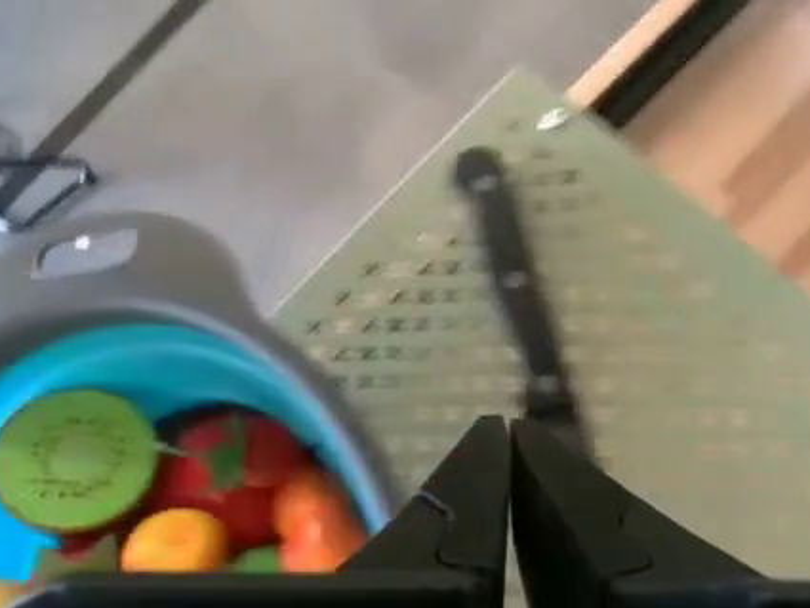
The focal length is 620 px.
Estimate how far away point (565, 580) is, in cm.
7.1
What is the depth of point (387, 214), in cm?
25.0
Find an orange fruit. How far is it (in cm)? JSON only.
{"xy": [178, 540], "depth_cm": 19.3}
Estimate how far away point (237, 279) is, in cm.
17.3
